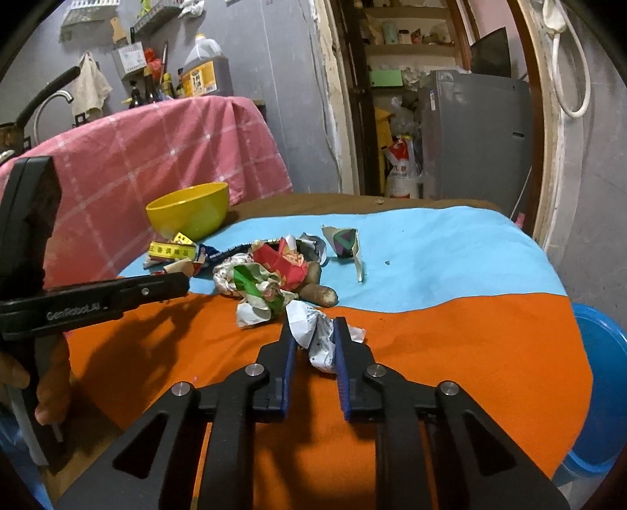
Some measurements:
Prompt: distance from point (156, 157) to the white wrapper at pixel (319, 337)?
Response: 0.422 meters

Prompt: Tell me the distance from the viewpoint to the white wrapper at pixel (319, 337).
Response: 0.114 meters

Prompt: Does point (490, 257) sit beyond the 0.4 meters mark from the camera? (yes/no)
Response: No

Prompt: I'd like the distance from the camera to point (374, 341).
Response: 0.131 meters

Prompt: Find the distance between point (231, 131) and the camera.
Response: 0.487 meters

